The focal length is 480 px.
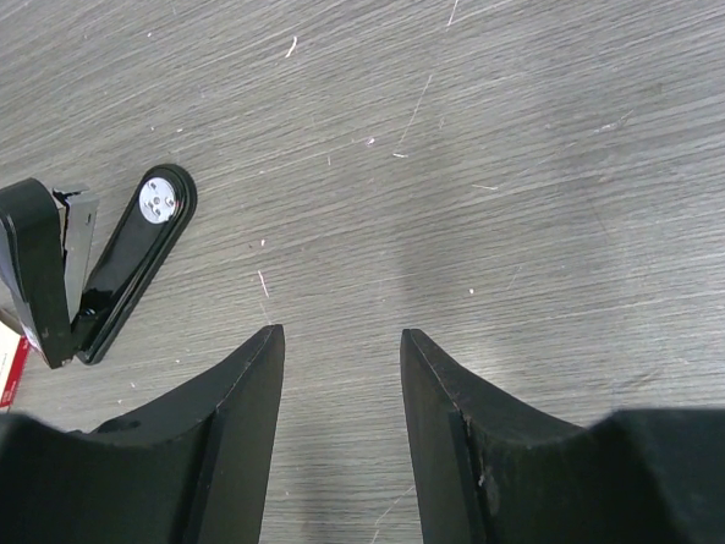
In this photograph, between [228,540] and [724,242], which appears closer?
[228,540]

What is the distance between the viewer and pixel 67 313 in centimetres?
28.4

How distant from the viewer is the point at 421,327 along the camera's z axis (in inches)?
10.29

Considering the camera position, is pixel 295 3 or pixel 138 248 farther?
pixel 138 248

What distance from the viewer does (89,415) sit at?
1.131 ft

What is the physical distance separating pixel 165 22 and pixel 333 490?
307mm

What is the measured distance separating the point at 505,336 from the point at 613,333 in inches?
1.95

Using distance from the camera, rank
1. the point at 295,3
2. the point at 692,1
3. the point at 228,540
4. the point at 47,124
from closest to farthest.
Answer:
the point at 228,540, the point at 692,1, the point at 295,3, the point at 47,124

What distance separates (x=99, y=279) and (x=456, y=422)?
0.31m

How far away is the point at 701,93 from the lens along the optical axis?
0.700 feet

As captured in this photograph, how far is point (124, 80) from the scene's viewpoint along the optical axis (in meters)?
0.31

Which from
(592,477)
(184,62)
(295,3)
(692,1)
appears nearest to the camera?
(592,477)

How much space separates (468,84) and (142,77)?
20.7cm

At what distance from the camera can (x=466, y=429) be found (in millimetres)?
72

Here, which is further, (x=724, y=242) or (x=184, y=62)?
(x=184, y=62)

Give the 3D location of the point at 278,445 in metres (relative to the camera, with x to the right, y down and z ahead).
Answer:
(-0.053, 0.108, 0.296)

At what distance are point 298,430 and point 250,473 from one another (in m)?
0.20

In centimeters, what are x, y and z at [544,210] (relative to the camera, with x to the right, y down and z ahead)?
(8.9, -3.0, 23.7)

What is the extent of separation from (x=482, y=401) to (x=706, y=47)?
21.4 centimetres

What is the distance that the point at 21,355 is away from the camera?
354mm

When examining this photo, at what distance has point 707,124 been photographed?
0.700ft

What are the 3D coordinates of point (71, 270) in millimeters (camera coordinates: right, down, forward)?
(-165, -1, 266)

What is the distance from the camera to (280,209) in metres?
0.28
